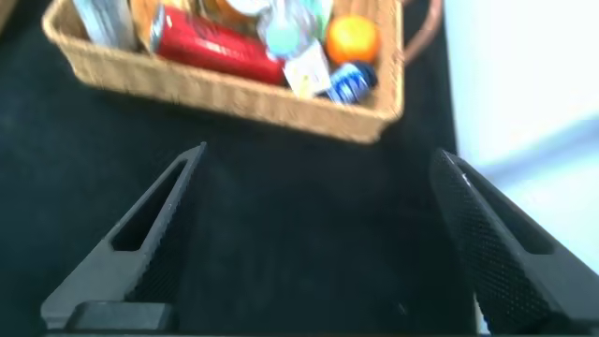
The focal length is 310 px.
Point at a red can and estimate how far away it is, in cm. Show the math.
Pixel: (192, 41)
Opposite edges: (153, 27), (281, 70)
Size in pixels = sqrt((281 - 153)**2 + (70 - 27)**2) = 135 px
Real size ~ 14.1 cm
Distance from the camera = focal length * real size / size in pixels = 310 * 14.1 / 135 = 32.4 cm
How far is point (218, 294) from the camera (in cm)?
31.2
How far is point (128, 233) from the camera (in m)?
0.085
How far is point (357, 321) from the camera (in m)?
0.328
